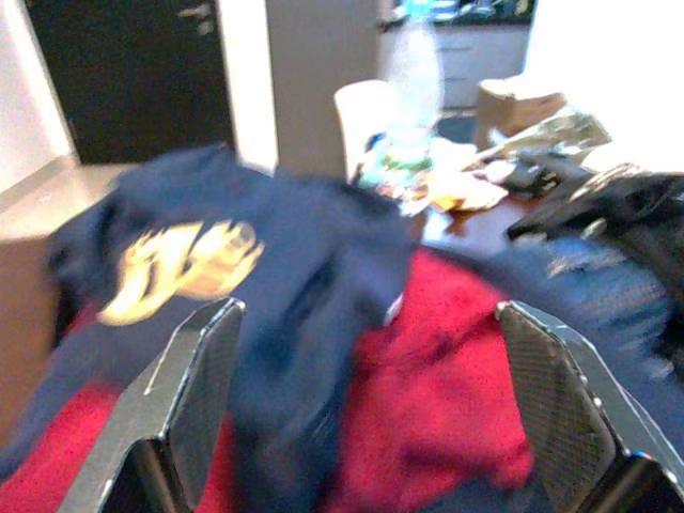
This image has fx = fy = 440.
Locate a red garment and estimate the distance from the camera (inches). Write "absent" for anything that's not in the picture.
(x=439, y=386), 7.4 inches

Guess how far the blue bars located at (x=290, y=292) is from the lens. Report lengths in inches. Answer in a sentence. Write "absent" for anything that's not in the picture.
absent

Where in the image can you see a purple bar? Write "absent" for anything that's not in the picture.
absent

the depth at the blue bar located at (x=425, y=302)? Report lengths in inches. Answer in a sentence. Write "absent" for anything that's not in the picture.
absent

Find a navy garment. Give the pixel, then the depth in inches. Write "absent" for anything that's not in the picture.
(x=267, y=279), 6.9 inches

